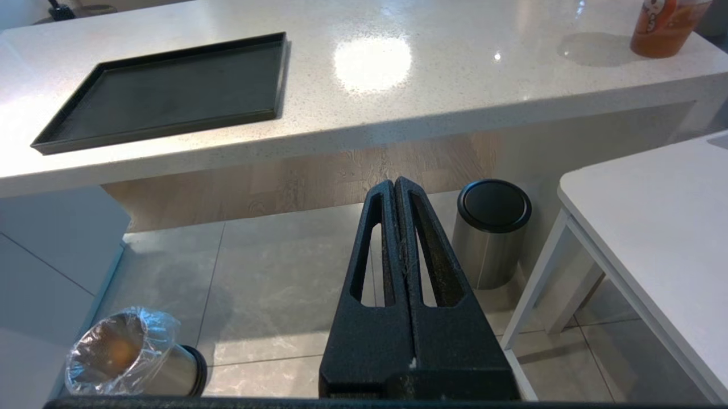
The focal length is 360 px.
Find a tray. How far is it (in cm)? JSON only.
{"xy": [73, 133], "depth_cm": 54.3}
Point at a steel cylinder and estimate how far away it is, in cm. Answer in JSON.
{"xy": [492, 233], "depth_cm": 97.9}
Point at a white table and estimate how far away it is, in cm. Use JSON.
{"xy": [654, 226], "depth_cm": 43.4}
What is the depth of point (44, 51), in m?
0.780
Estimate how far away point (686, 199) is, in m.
0.453
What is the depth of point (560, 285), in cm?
94.4
